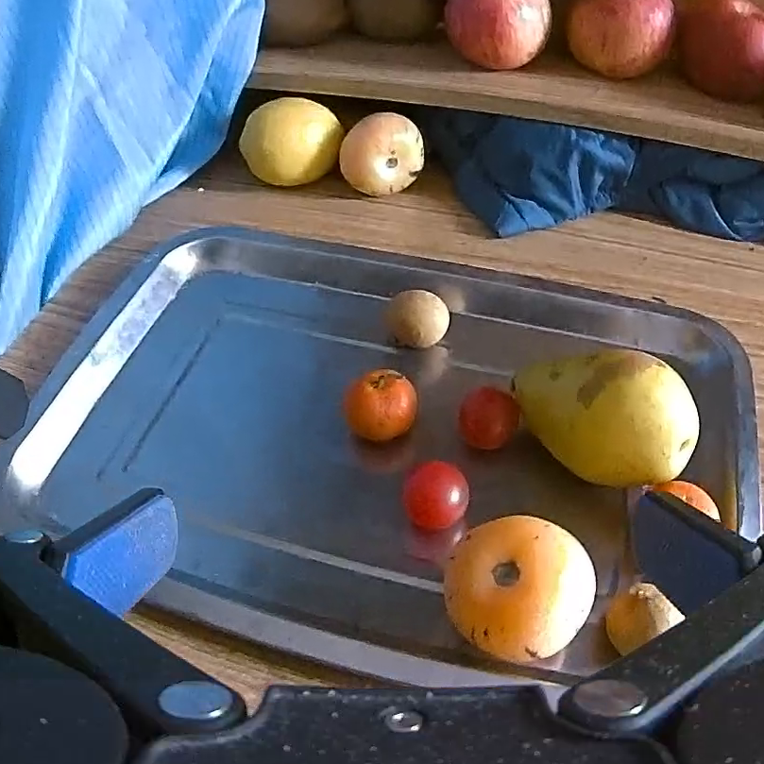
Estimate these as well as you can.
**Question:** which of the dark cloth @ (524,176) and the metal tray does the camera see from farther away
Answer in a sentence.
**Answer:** That's the dark cloth.

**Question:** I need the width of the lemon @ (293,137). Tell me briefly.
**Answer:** Approximately 0.059 m.

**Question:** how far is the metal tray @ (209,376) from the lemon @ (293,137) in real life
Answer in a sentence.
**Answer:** They're about 0.160 m apart.

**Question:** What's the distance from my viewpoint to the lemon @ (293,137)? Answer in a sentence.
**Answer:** It's roughly 0.397 m from the lens.

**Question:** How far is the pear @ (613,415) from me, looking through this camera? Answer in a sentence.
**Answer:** Its depth is about 0.236 m.

